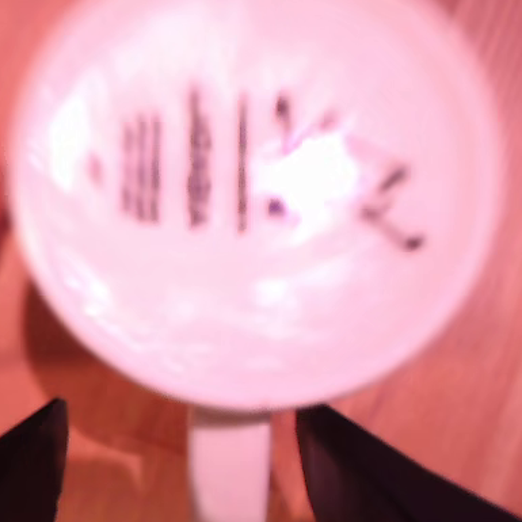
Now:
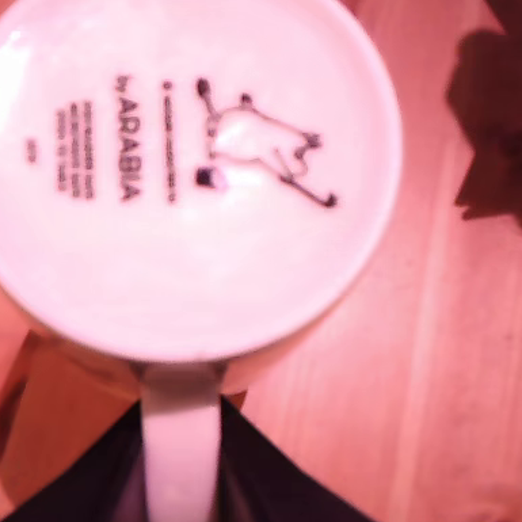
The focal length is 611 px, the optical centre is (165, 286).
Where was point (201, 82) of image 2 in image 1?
moved
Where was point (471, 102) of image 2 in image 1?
out of view
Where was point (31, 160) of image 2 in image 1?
moved
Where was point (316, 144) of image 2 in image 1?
moved
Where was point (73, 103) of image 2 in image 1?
moved
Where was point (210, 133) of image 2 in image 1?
moved
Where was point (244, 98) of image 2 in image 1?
moved
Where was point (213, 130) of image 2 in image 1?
moved
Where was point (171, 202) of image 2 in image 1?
moved
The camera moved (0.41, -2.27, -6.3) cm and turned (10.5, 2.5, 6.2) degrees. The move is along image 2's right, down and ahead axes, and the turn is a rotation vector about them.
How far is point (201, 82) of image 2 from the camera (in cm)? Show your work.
In image 1: it moved, so can't triangulate
Depth ~ 9.9 cm
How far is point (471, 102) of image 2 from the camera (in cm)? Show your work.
In image 1: out of view, so can't triangulate
Depth ~ 26.6 cm
